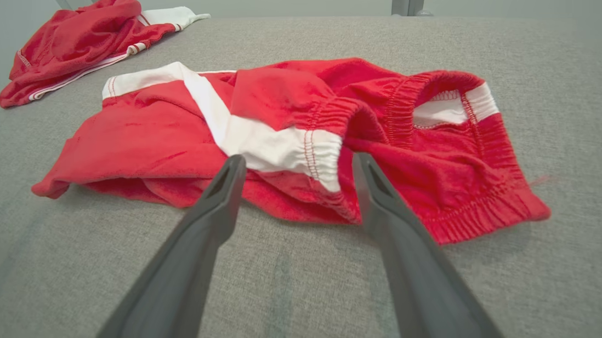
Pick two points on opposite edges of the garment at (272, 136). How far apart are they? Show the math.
Real size ≈ 29.1 cm
Edge pixels: (94, 115), (517, 165)
Apparent size = sqrt((517 - 94)^2 + (165 - 115)^2) = 426 px
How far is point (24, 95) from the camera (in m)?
0.34
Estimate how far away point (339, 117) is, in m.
0.12
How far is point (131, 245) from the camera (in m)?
0.17
